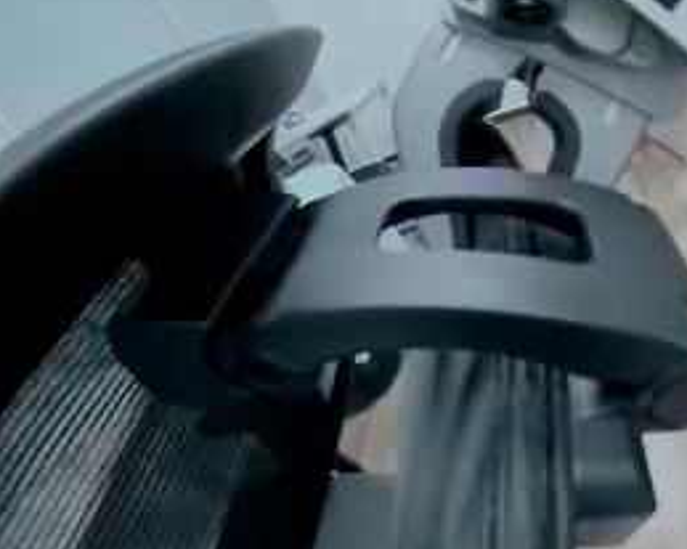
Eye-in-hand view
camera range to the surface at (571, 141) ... 14.9 cm
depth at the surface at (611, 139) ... 13.9 cm
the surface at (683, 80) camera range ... 12.1 cm
